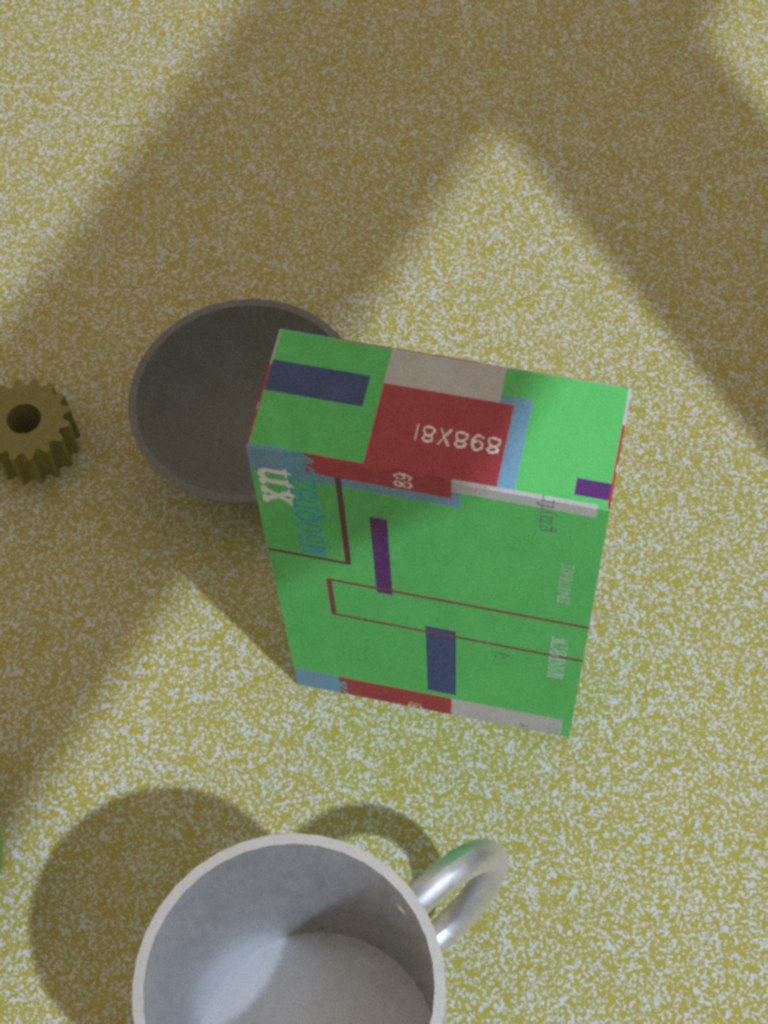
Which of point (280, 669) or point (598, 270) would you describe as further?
point (598, 270)

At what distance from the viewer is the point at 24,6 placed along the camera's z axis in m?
0.783

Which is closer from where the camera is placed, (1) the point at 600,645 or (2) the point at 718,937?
(2) the point at 718,937

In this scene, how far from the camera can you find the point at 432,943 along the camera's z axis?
1.570 feet

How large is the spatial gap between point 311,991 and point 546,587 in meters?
0.169

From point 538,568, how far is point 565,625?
0.126 ft

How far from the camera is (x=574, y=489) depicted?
46.2cm

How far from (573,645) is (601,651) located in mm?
92

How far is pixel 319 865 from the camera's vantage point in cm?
51.1

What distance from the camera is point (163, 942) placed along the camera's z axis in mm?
493

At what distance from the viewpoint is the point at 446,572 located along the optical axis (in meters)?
0.517

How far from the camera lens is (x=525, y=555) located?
19.47 inches

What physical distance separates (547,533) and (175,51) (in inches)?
15.03

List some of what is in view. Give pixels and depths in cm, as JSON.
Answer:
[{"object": "gear", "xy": [44, 435], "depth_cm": 65.9}]

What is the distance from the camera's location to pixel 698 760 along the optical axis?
0.615m

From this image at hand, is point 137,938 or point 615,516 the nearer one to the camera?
point 137,938

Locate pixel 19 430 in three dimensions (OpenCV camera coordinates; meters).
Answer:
(-0.142, -0.032, 0.679)

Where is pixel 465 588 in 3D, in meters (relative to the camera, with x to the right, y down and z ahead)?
(0.024, 0.023, 0.524)
